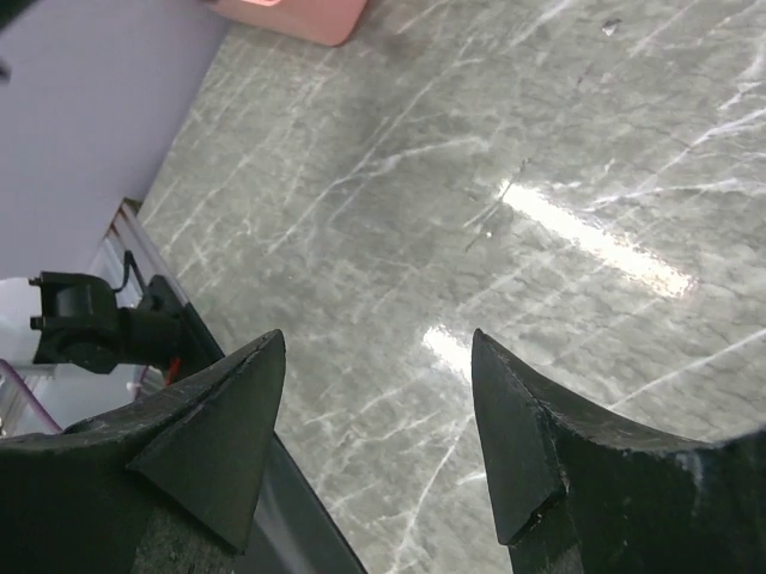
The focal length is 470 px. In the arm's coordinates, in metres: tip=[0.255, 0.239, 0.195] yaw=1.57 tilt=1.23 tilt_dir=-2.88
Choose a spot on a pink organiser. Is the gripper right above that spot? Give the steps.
Pink organiser: at (317, 20)
Going straight down, the gripper lands at: (563, 377)
Offset right in the image ≈ -0.182 m
Offset up in the image ≈ 0.339 m
Image right, in the arm's axes = (cos(yaw), sin(yaw)) = (cos(1.57), sin(1.57)) = (0.001, 1.000)
Image up, in the arm's axes = (-sin(yaw), cos(yaw)) = (-1.000, 0.001)
Move = offset right × image right + offset up × image up = -0.182 × (0.001, 1.000) + 0.339 × (-1.000, 0.001) = (-0.339, -0.182) m
Goal = tip + move = (0.255, 0.239) + (-0.339, -0.182) = (-0.084, 0.057) m
Length of the move = √((-0.339)² + (-0.182)²) = 0.385 m
Lined up (within 0.02 m)? 0.385 ≥ 0.02, so no
